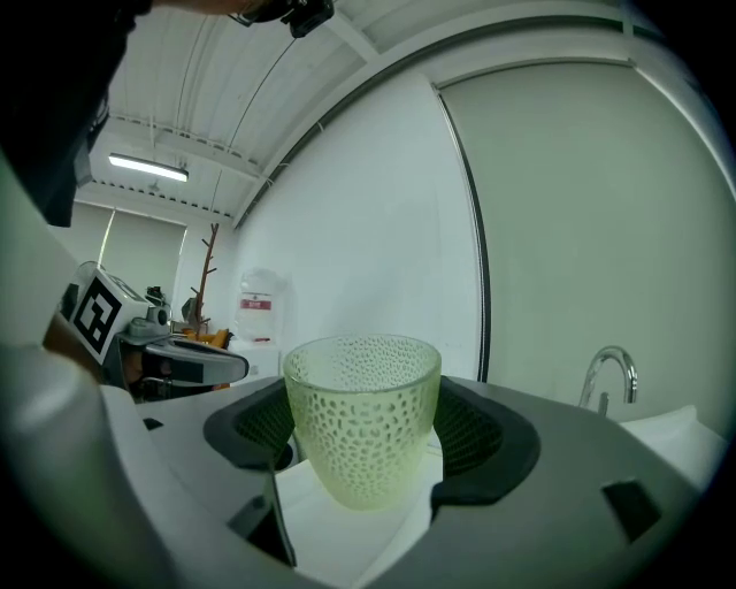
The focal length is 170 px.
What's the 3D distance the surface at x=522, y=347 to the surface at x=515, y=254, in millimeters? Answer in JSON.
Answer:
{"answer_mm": 281}
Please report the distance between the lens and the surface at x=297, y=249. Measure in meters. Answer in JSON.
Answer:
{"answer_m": 1.030}
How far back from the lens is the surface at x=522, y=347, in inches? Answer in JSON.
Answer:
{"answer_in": 15.5}
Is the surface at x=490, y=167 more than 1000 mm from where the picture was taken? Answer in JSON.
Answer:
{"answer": false}
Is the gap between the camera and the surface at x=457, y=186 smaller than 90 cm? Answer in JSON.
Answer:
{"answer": true}
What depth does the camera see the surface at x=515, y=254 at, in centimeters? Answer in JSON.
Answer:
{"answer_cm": 43.7}
